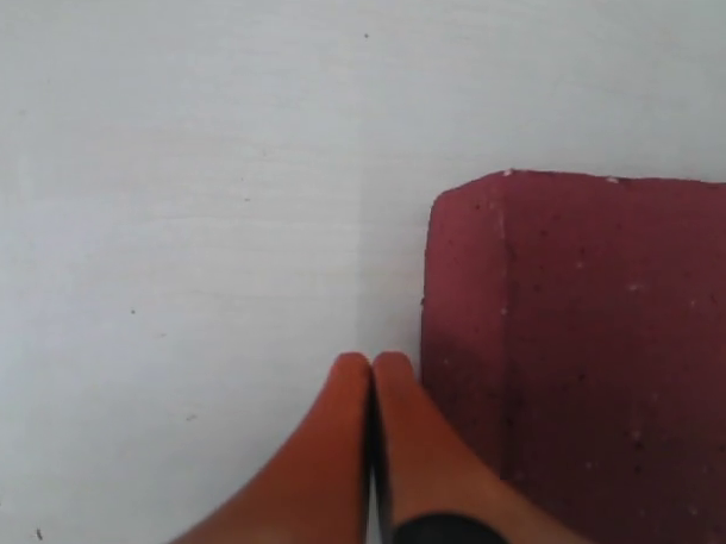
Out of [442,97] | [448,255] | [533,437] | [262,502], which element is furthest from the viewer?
[442,97]

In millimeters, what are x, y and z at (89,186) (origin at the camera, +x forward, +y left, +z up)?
(151, 70, 22)

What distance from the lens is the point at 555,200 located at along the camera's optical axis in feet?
0.37

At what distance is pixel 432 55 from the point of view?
0.563 feet

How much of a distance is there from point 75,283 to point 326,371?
0.07 meters

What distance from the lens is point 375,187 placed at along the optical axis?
0.17 metres

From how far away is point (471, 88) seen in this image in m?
0.17

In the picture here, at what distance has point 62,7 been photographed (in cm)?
14.9

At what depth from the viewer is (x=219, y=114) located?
6.22 inches

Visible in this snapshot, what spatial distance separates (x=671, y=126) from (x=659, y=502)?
0.421ft

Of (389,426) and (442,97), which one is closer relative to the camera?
(389,426)

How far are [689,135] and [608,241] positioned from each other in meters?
0.11

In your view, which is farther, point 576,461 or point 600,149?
point 600,149

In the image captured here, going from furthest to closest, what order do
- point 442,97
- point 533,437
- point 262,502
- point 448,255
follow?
point 442,97 → point 448,255 → point 533,437 → point 262,502

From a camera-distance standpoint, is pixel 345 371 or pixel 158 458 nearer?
pixel 345 371

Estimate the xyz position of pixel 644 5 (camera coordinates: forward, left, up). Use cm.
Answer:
(18.8, -9.1, 8.7)

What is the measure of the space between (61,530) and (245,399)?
5.3 cm

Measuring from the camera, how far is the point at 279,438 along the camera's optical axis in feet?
0.53

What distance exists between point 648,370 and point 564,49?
0.11 meters

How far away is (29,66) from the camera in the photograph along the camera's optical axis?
14.7cm

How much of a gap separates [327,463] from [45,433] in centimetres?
10.3

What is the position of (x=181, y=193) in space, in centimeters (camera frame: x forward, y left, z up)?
(15.6, 4.8, 2.1)

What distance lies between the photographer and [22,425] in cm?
14.7
